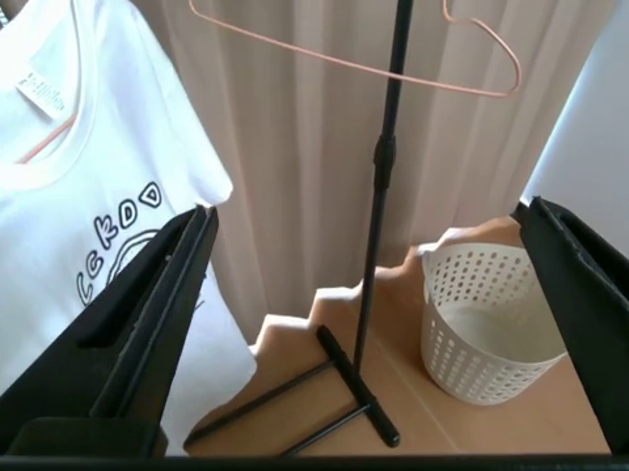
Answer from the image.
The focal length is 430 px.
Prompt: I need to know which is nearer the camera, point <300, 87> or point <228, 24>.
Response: point <228, 24>

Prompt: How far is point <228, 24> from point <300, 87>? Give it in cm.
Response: 17.7 cm

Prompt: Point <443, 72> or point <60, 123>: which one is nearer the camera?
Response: point <60, 123>

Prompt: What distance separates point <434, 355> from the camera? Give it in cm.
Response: 114.9 cm

